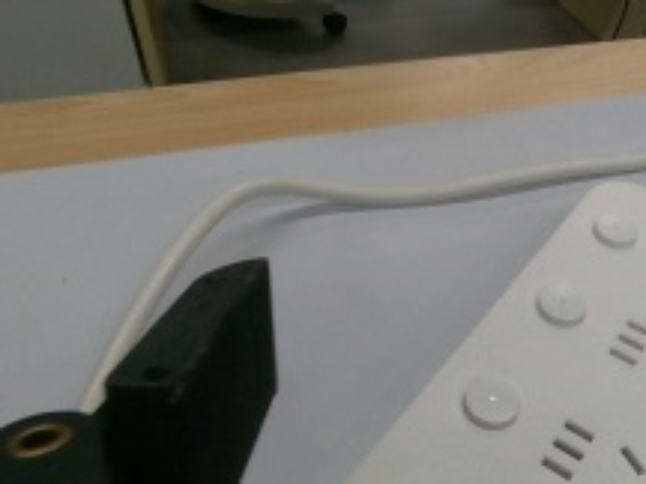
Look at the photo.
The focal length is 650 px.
Query: Ranking pixel <465, 91> and pixel <578, 141> by distance from the camera, which comes out farther? Use a full sentence.
Result: Between pixel <465, 91> and pixel <578, 141>, the more distant from the lens is pixel <465, 91>.
Query: For this image, is the camera closer to pixel <524, 186> or not, when compared with pixel <453, 94>?
Result: Yep
Query: Which one's further back, pixel <100, 243> or pixel <575, 345>? Use a full sentence.
Result: Depth comparison of pixel <100, 243> and pixel <575, 345>: the farther is pixel <100, 243>.
Query: Find the depth of pixel <423, 336>. Report lengths in m. A rough figure will do. Use a full sentence.
Result: The depth of pixel <423, 336> is 0.22 m.
Query: What is the distance between pixel <575, 345> and pixel <423, 336>, measured point to point in m? A rough figure will do. Use a full sentence.
Result: The segment joining pixel <575, 345> and pixel <423, 336> has a length of 0.06 m.
